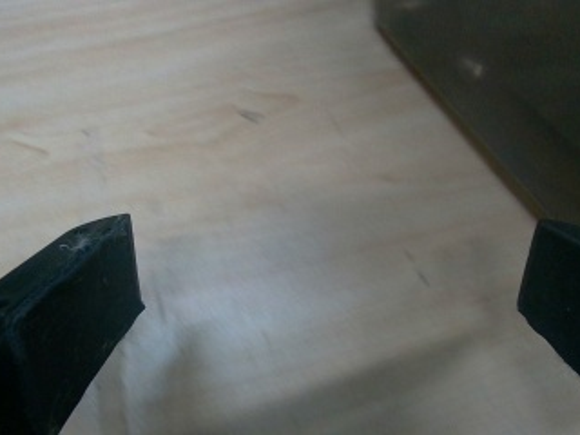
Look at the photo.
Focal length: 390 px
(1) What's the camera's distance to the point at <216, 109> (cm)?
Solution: Roughly 16.2 centimetres.
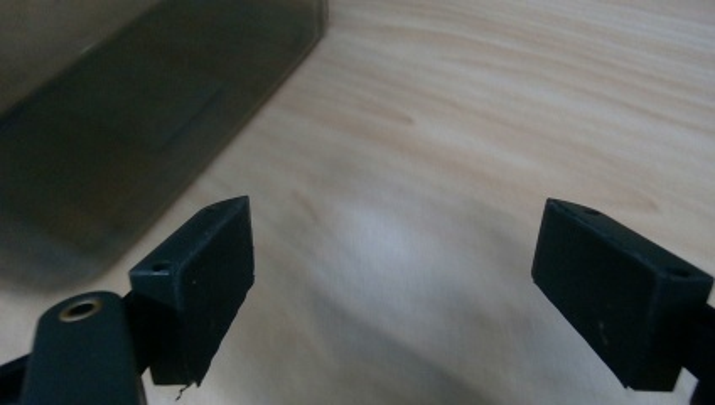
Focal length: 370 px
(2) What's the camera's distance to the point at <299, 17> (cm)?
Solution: Roughly 21.8 centimetres.
